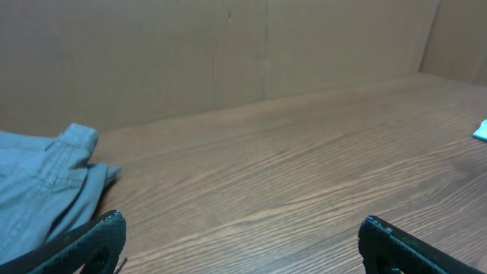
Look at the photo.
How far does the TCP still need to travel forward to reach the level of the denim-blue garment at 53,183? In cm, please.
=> ~15.8 cm.
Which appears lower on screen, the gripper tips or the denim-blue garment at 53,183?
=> The gripper tips.
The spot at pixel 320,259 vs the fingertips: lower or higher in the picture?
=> Lower.
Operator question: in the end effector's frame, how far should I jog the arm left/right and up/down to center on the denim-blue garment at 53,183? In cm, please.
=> 21.9 cm to the left, then 9.9 cm down.
